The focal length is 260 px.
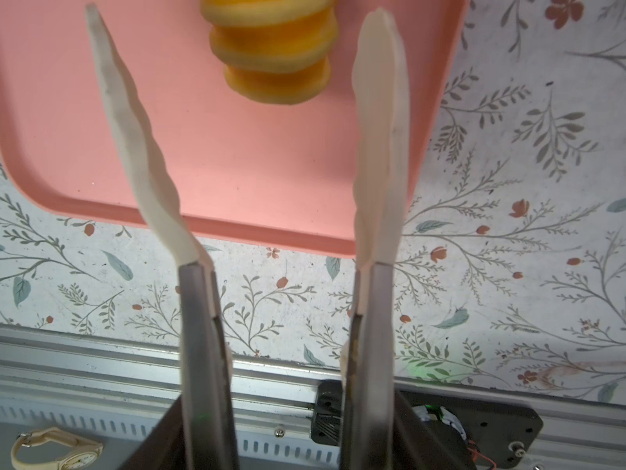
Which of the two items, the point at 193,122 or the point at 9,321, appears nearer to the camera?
the point at 193,122

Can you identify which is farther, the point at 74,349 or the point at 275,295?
the point at 74,349

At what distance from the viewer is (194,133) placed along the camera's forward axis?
0.530 feet

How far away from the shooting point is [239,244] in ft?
0.641

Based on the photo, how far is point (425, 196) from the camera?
18.4 centimetres

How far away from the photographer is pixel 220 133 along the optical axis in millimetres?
162

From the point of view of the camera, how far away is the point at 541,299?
0.709ft

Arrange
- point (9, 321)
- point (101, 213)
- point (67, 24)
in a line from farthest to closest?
point (9, 321) → point (101, 213) → point (67, 24)

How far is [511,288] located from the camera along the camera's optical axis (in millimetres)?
212

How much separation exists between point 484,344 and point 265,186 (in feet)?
0.706

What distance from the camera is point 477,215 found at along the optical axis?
19.0cm

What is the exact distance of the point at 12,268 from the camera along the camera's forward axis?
19.9 cm

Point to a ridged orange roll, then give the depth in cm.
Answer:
[271, 53], 10.9 cm

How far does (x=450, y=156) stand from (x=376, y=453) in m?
0.163

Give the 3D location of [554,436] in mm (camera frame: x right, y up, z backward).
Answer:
(226, -178, -273)

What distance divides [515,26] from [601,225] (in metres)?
0.138

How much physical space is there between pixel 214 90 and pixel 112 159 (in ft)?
0.278

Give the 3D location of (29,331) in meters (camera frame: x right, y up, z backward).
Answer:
(-0.264, -0.084, -0.225)
